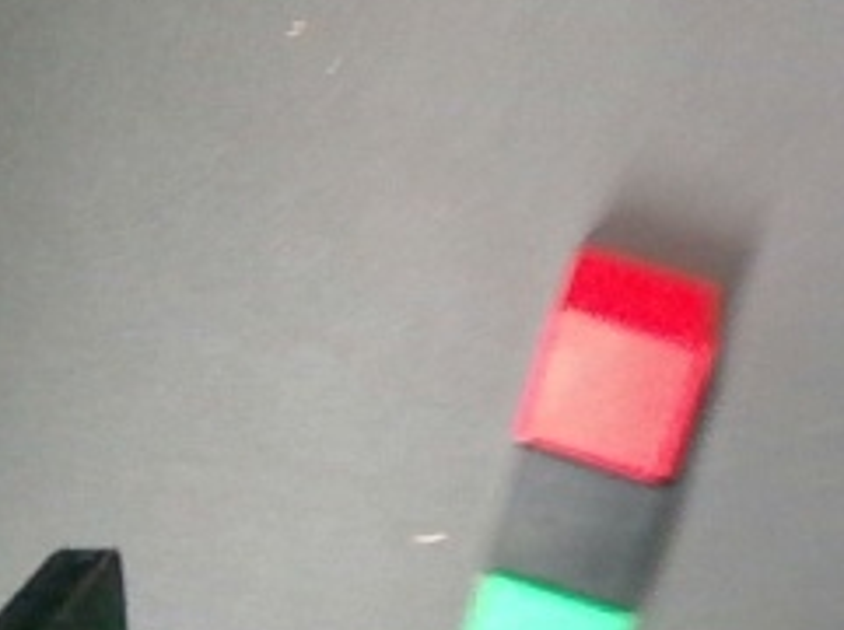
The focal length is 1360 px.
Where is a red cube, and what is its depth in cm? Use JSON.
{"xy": [625, 358], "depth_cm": 30.2}
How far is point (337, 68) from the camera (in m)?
0.32
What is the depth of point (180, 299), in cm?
33.8
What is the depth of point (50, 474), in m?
0.35
